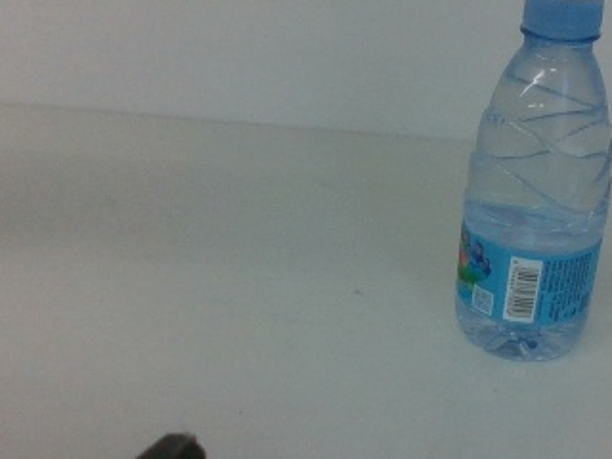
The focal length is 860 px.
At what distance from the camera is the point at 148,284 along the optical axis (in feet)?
1.496

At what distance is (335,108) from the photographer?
0.644 metres

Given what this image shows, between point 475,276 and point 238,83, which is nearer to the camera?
point 475,276

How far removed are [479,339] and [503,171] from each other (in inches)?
3.43

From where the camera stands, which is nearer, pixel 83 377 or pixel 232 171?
pixel 83 377

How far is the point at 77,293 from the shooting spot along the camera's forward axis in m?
0.446

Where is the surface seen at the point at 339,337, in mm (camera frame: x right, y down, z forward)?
(16, 52, 419)

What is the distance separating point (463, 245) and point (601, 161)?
75mm

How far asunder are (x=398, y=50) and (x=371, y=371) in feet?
0.967

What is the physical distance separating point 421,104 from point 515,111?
0.277 m

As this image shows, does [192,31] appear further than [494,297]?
Yes

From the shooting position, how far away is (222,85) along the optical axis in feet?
2.121

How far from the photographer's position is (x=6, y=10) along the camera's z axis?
25.24 inches

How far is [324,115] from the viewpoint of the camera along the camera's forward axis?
2.124 ft

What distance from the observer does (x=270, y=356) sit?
15.93 inches

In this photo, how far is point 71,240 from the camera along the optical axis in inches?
19.36

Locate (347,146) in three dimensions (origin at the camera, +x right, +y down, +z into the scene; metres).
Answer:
(0.029, -0.059, 0.621)
